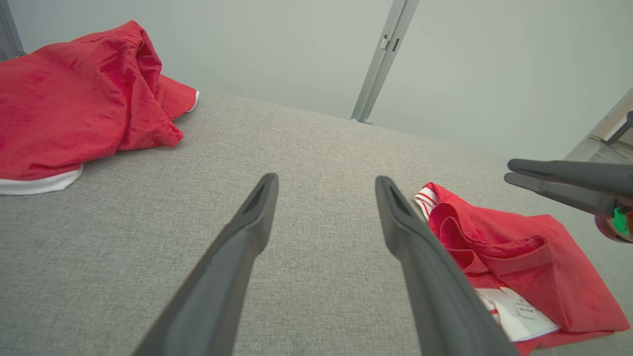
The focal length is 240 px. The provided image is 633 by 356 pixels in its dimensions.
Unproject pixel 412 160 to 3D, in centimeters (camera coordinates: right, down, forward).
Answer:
(15.5, -1.5, 38.9)

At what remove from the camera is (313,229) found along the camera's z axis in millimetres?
232

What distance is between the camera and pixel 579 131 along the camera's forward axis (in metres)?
0.905

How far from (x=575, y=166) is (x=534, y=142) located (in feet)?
3.414

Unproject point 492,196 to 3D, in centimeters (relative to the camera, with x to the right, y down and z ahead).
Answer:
(27.6, 4.1, 37.0)

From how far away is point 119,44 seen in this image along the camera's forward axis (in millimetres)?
210

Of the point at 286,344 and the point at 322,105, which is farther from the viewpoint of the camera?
the point at 322,105

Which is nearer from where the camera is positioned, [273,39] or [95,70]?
[95,70]

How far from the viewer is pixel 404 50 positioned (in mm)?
682

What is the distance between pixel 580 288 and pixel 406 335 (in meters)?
0.207

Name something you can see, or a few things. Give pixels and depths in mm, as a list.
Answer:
- garment (519,252): 217 mm

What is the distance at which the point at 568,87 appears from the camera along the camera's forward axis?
783 millimetres

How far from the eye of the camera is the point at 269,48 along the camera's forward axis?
0.642 meters

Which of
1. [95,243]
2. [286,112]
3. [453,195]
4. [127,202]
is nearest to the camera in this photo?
[95,243]

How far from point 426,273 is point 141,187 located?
246 millimetres

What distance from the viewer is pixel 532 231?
0.790ft

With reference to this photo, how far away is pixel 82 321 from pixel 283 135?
268 millimetres

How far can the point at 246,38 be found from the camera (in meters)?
0.623
